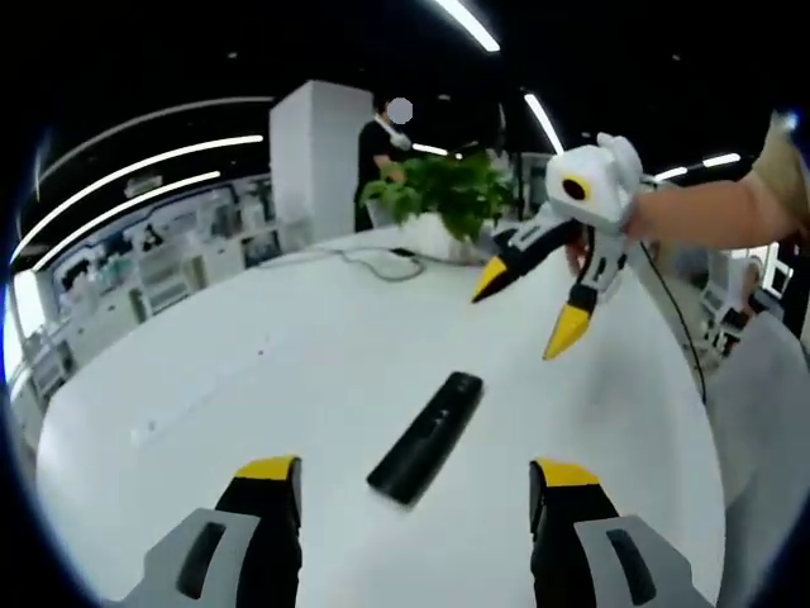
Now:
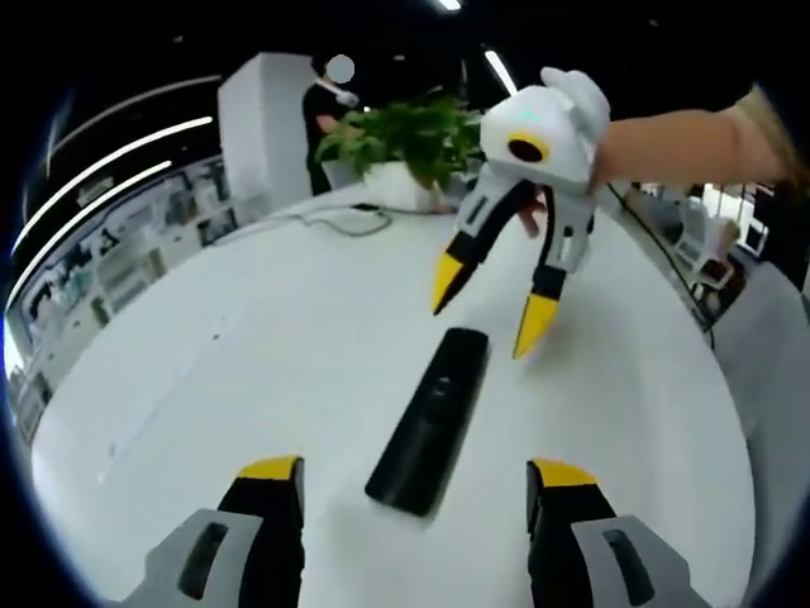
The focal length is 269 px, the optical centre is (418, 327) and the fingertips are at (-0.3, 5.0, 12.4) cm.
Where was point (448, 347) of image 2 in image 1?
[451, 386]
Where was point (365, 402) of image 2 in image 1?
[378, 420]
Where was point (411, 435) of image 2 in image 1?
[409, 447]
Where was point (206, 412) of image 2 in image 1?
[242, 413]
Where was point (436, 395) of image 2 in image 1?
[433, 422]
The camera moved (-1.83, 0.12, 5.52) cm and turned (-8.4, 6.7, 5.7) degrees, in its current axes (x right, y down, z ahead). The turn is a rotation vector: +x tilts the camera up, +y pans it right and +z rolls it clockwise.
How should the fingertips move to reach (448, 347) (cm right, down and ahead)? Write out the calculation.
In image 1: (451, 386)
Lens distortion: small
With the camera's turn undone = (451, 386) rotated by (8.4, -6.7, -5.7) degrees = (423, 343)
Parallax in x = 423 − 448 = -25 px
Pixels from centre = 423 − 418 = 5 px
Depth = (focal length × move right − pixels from centre × move ahead) / parallax = (269 × (-1.83) − 5 × 5.52) / (-25) = (-492.27 − 27.6) / (-25) = -519.87 / (-25) = 20.8 cm
Right of the camera = (x − centre x) × depth / focal length = (448 − 418) × 20.8 / 269 = 2.3 cm
Down from the camera = (y − centre y) × depth / focal length = (347 − 327) × 20.8 / 269 = 1.5 cm
Offset = (right, down, depth) − fingertips = (2.3, 1.5, 20.8) − (-0.3, 5.0, 12.4) = (2.6, -3.5, 8.4) cm
Would the fingertips close on that exact spot? no
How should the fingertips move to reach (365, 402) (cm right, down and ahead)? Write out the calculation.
In image 1: (378, 420)
Lens distortion: too large to triangulate
Depth by eye ≈ 18.8 cm
Right of the camera ≈ -3.9 cm
Down from the camera ≈ 5.5 cm
Offset = (right, down, depth) − fingertips = (-3.9, 5.5, 18.8) − (-0.3, 5.0, 12.4) = (-3.6, 0.5, 6.4) cm
Would the fingertips close on that exact spot? no
